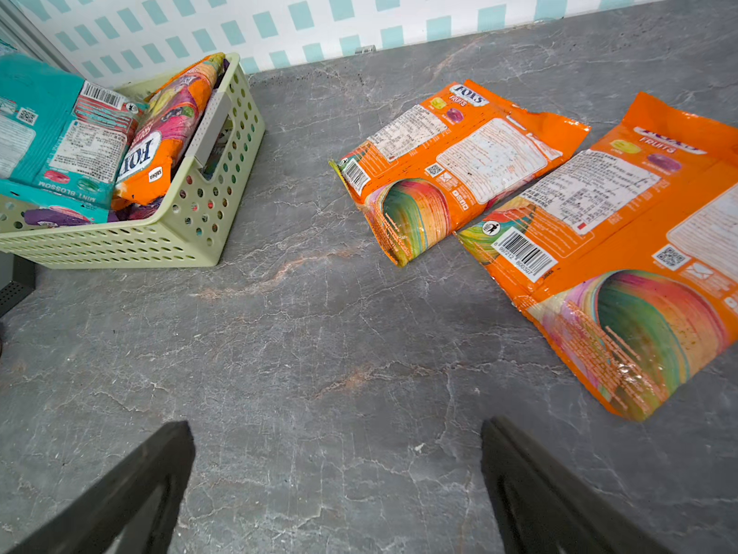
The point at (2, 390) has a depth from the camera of 29cm.
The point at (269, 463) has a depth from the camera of 21cm.
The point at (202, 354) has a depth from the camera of 26cm.
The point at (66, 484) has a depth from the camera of 23cm.
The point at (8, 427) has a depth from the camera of 27cm.
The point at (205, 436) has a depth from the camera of 23cm.
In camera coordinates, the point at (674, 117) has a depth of 23cm.
